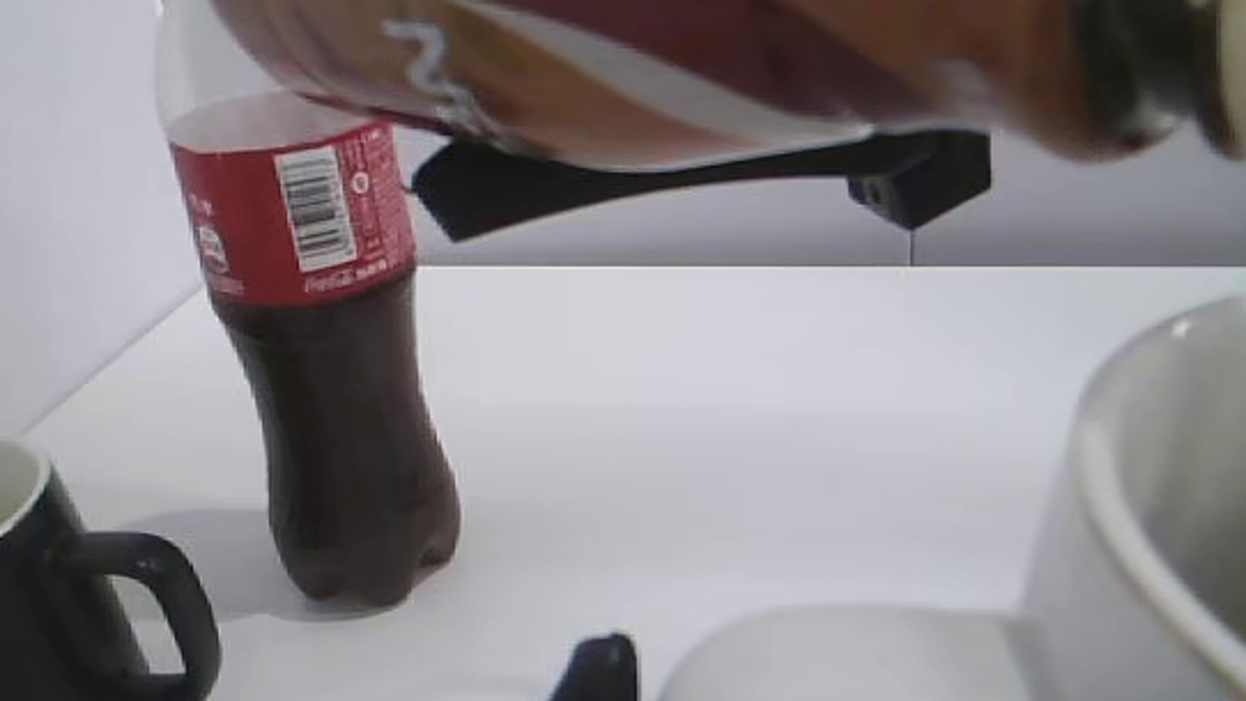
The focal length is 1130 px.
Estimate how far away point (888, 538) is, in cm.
38.8
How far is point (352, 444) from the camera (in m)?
0.349
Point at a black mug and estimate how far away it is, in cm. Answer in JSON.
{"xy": [31, 692], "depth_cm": 28.1}
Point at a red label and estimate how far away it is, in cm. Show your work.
Position in the image: (297, 226)
Edge pixels: (193, 230), (408, 207)
Size in pixels = sqrt((408 - 193)^2 + (230 - 207)^2) = 216 px
Physical size ≈ 5.9 cm
Distance from the camera = focal length * physical size / size in pixels = 1130 * 5.9 / 216 = 30.9 cm
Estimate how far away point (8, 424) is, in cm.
49.0
